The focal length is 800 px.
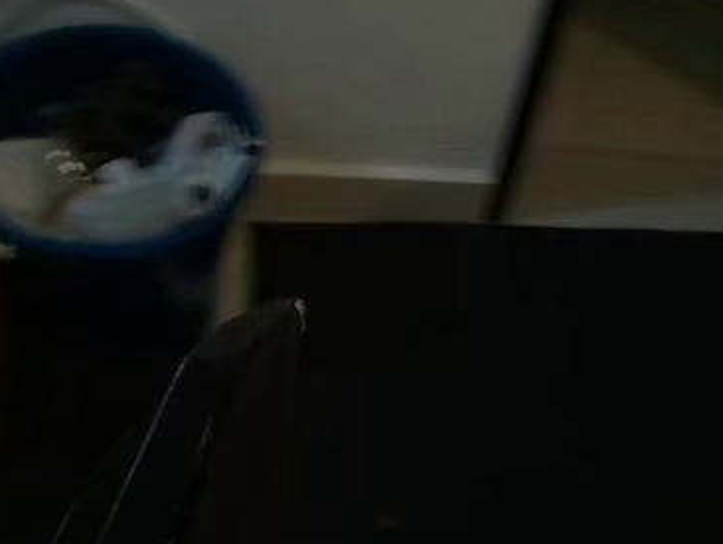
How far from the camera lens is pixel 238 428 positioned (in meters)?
0.085

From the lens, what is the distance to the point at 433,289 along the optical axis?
0.907 meters

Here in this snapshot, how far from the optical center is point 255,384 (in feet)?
0.300

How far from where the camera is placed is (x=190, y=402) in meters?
0.083

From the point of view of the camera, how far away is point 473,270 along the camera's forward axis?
92.5cm

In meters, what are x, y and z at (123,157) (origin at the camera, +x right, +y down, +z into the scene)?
(-0.236, -0.116, 0.832)

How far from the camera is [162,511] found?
73mm

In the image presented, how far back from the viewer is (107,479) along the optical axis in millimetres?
78

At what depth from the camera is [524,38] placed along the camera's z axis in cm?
95.4

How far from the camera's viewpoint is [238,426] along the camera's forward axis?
0.280 feet
